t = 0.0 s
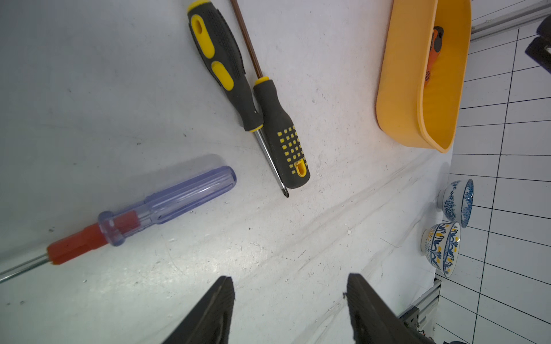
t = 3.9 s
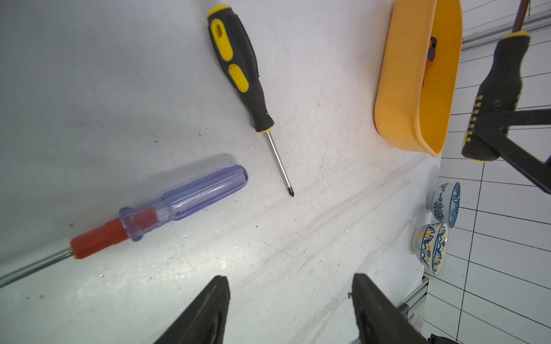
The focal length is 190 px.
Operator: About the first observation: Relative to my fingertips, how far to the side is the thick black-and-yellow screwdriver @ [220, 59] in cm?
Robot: Left: 4.1 cm.
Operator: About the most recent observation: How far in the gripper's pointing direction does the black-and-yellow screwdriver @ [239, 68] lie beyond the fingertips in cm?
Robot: 8.9 cm.
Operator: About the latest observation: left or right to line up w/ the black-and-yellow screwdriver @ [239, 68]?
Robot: Left.
